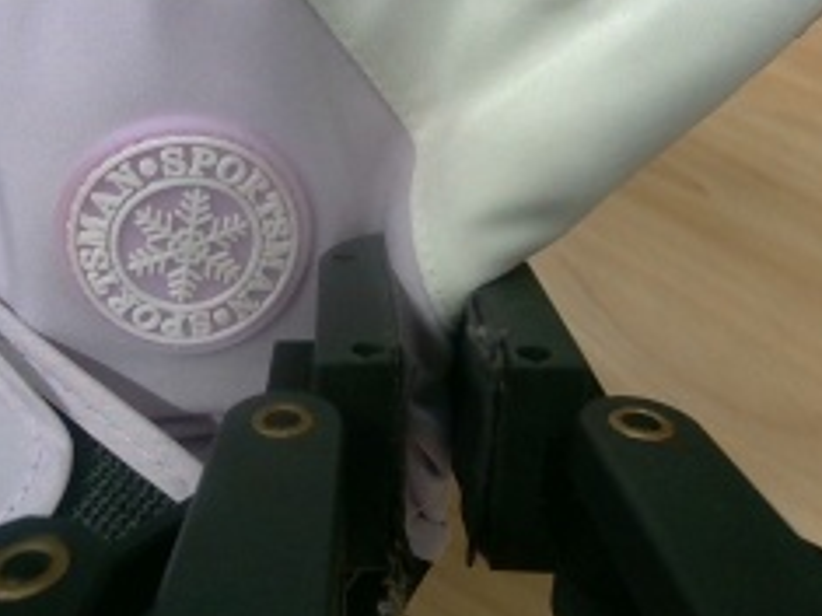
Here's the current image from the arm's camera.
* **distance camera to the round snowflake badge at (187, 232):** 8.4 centimetres
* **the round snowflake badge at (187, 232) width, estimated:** 2.6 centimetres
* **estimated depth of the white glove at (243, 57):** 7.9 centimetres
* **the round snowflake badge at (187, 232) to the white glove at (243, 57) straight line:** 2.0 centimetres
